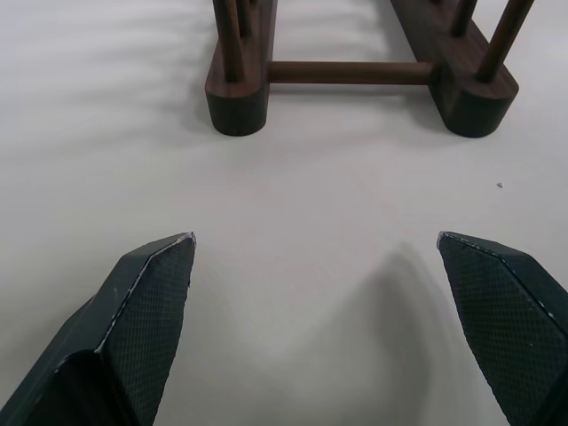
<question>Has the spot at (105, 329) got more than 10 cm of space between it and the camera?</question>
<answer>No.</answer>
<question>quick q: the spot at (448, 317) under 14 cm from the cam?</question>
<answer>Yes.</answer>
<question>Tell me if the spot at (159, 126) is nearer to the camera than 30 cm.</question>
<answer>Yes.</answer>
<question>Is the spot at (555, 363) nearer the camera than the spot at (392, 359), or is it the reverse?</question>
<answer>The spot at (555, 363).</answer>
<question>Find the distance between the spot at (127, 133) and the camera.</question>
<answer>Around 14.9 cm.</answer>
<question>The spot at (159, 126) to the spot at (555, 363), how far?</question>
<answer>Around 15.3 cm.</answer>
